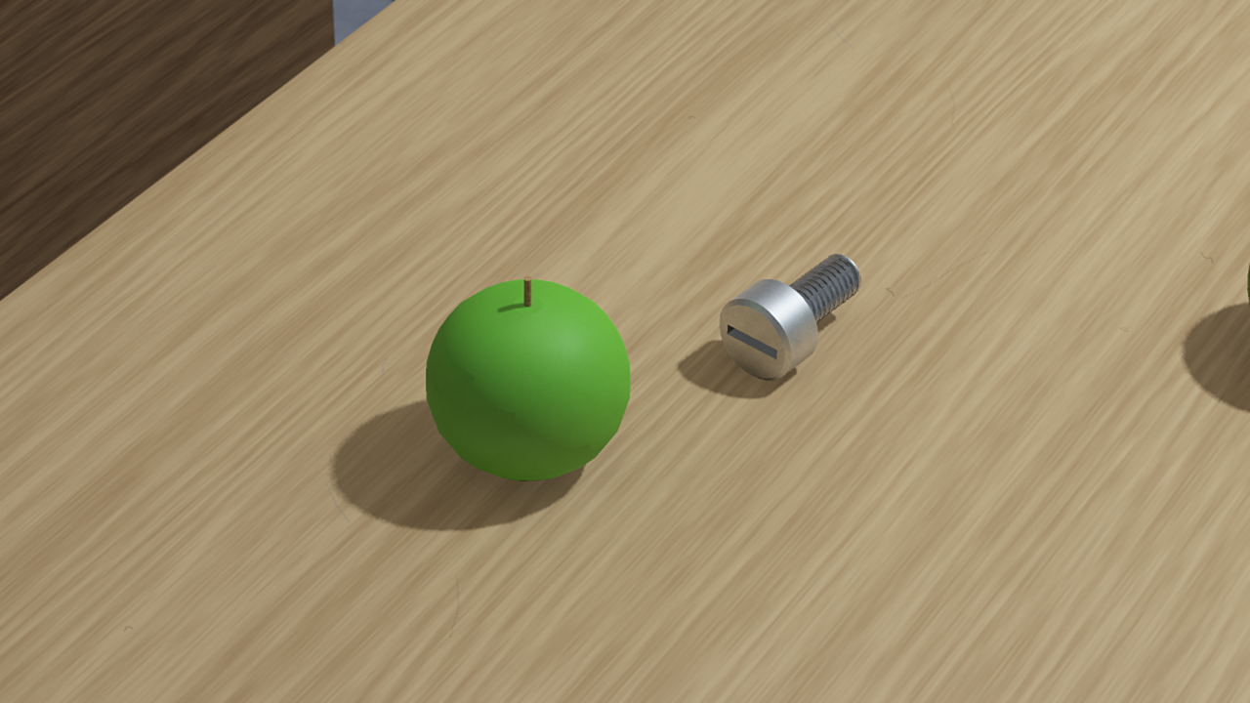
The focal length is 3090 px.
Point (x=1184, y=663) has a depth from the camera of 0.923 m.
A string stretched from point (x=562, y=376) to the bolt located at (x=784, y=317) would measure 0.096 m.
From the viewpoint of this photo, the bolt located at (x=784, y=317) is 1.008 m away.
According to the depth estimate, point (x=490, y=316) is 0.955 m from the camera.
